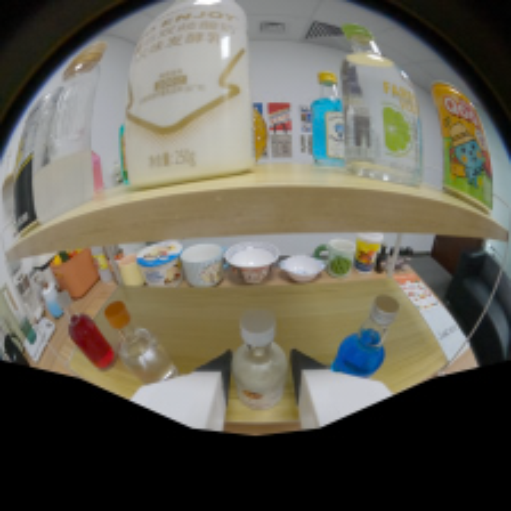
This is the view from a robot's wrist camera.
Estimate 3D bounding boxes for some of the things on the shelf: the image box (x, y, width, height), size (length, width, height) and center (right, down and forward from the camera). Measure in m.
- clear bottle with orange cap: [105, 301, 73, 82], [0.037, 0.023, 0.097], [-0.087, 0.082, 0.125] m

